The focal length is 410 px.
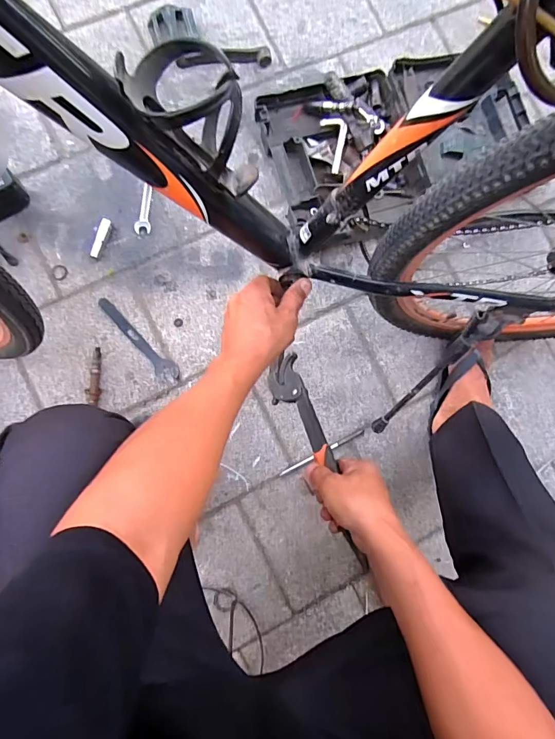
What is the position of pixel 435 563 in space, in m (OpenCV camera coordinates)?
(0.308, 0.380, 0.801)

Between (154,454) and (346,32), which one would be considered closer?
(154,454)

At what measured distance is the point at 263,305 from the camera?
47.0 centimetres

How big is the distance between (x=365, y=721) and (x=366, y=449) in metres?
0.468

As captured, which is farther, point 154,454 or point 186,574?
point 186,574

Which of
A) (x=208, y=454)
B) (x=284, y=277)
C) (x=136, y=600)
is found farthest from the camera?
(x=284, y=277)

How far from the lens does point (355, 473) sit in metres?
0.495

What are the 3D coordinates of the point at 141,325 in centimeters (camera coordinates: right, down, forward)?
(-26.7, -8.7, 80.3)

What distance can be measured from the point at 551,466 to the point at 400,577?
665 mm

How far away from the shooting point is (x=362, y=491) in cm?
46.7

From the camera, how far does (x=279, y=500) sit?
812 mm

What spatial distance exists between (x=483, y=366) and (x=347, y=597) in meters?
0.534

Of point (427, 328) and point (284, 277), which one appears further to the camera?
point (427, 328)

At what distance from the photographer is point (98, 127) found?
30.3 cm

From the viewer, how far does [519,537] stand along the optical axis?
0.475m

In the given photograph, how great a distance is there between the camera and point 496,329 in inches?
24.02

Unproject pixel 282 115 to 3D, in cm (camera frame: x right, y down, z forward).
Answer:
(1.1, -52.3, 84.5)

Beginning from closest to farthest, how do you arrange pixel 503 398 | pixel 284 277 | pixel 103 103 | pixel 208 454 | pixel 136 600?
pixel 136 600 → pixel 103 103 → pixel 208 454 → pixel 284 277 → pixel 503 398

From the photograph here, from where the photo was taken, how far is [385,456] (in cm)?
84.0

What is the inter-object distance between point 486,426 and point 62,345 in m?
0.773

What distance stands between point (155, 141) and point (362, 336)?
603 millimetres

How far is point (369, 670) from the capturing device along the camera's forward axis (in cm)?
45.1

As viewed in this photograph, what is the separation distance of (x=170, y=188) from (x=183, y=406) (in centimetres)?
19.4
